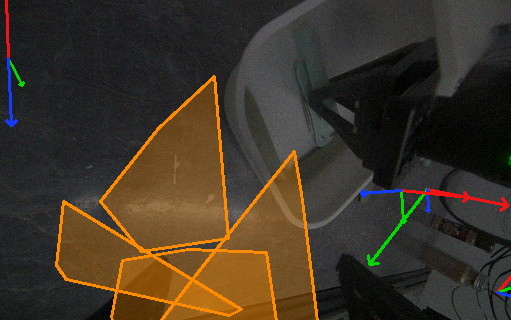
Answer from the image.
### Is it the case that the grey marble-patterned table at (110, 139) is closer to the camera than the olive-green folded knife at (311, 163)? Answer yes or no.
Yes.

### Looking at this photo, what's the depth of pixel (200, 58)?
151 mm.

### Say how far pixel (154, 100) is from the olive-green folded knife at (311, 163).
178 mm.

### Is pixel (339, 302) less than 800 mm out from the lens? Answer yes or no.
Yes.

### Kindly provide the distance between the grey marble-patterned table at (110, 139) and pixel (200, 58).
93 mm.

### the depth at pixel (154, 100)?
142 mm.

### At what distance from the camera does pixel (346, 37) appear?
215 mm.

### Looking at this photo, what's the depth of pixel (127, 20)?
124 mm.

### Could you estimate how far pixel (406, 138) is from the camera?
101 mm.

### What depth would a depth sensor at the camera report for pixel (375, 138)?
118 mm.

